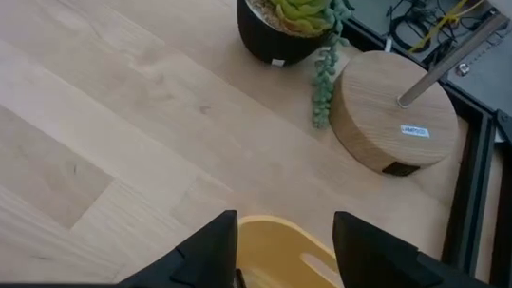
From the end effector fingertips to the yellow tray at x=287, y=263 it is 0.112 m.
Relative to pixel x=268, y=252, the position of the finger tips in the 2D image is higher.
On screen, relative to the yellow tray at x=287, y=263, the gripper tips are higher.
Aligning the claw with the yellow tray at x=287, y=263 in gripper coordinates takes 0.009 m to the right and 0.080 m down.
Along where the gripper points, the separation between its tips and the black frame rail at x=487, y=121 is 0.268 m.
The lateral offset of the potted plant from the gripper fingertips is 0.016 m to the right.
